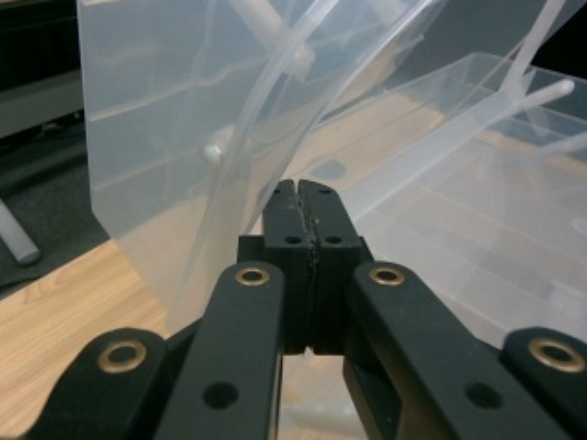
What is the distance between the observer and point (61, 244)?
1300mm

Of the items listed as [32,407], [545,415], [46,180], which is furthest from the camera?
[46,180]

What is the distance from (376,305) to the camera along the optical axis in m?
0.069

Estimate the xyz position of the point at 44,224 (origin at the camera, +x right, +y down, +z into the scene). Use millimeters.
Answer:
(-891, 16, 1366)

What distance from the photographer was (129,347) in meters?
0.061

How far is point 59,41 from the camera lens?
1.634 meters

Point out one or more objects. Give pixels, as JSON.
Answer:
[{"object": "pivot stud", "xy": [215, 153]}]

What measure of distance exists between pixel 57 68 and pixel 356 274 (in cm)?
201.6

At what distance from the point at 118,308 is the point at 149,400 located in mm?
315

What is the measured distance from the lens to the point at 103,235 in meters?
1.351

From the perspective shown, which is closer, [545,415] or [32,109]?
[545,415]

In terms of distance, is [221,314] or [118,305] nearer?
[221,314]

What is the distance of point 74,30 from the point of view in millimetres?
1671

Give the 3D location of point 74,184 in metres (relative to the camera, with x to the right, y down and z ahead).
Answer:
(-0.891, -0.145, 1.558)

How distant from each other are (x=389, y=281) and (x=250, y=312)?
0.028m

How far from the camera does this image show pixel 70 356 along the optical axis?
29.7 cm

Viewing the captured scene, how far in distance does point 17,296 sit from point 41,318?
0.129ft

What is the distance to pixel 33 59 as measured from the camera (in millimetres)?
1563
